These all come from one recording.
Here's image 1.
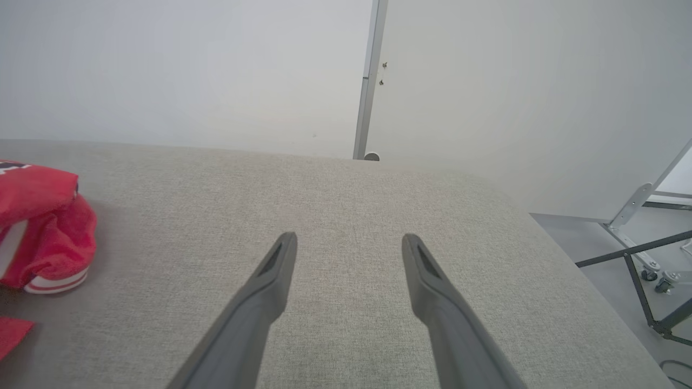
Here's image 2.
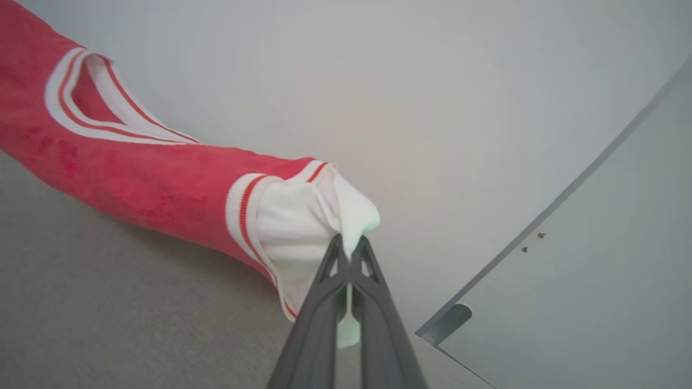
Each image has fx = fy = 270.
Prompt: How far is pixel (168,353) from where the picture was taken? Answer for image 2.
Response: 217 mm

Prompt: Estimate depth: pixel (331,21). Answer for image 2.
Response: 397 mm

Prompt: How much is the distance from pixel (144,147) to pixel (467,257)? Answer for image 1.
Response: 480 mm

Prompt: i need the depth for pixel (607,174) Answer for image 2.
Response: 386 mm

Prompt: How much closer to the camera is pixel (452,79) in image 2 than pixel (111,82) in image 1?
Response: 191 mm

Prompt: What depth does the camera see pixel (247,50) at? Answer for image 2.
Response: 472 mm

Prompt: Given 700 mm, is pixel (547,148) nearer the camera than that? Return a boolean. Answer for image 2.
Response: True

